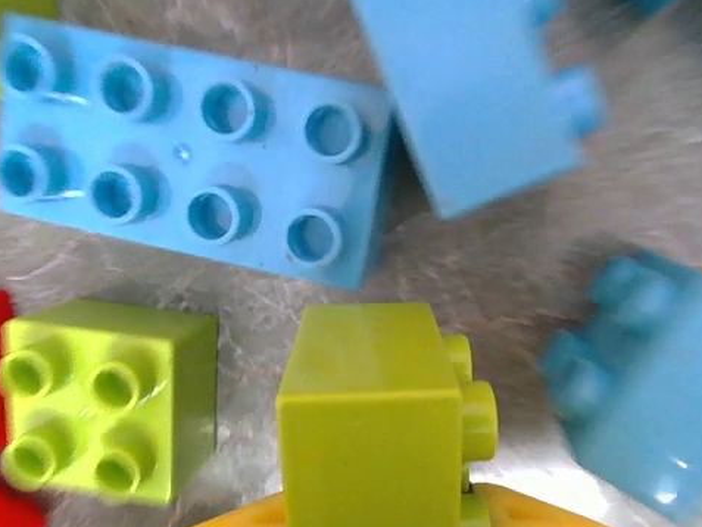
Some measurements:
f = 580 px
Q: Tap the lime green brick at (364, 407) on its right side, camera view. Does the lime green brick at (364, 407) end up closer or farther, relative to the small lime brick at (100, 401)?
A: closer
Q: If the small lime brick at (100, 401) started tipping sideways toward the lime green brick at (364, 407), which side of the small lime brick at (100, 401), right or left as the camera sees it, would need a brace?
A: right
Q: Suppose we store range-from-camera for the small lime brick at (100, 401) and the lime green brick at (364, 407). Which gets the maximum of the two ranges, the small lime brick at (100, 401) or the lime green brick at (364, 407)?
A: the small lime brick
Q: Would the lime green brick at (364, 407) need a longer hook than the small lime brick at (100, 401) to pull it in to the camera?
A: no
